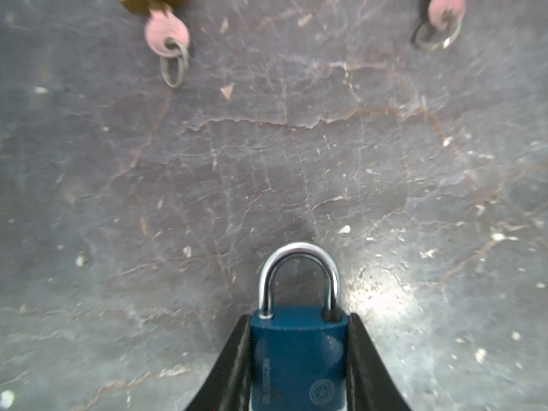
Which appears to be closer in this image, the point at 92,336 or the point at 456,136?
the point at 456,136

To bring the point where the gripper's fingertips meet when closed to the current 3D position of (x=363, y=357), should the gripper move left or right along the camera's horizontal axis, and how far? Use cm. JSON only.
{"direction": "right", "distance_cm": 1.9}

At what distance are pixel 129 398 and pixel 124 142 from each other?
0.362 ft

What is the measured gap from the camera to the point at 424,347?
4.15 inches

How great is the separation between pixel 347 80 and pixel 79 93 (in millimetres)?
113

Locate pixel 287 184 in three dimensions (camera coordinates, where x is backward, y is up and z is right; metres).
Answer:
(-0.101, 0.009, 0.007)

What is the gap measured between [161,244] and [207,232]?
0.83 inches

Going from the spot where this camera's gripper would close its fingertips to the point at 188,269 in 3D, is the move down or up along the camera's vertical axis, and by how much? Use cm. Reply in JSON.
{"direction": "up", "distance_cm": 2.1}

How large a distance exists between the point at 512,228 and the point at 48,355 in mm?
220

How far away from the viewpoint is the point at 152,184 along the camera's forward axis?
0.105 meters

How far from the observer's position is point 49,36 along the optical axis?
101 millimetres

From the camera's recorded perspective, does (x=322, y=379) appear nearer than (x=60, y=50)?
Yes

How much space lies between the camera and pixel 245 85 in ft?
0.320

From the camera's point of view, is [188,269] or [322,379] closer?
[322,379]

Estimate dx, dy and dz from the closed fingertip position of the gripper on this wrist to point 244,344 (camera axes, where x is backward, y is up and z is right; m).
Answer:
(0.016, 0.005, -0.018)

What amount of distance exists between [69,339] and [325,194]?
0.132 meters

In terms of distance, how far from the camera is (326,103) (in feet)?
0.315

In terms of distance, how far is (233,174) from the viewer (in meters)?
0.102

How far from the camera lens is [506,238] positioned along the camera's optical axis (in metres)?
0.097

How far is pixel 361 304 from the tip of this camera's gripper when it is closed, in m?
0.034

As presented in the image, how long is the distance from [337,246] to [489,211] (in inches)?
2.81

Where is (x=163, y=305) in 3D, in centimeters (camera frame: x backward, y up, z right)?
(-11.1, -4.2, -4.9)

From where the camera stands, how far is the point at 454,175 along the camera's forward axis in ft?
0.313

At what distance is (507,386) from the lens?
0.105 meters

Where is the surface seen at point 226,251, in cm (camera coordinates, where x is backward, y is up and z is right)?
(-10.6, -1.9, -2.0)
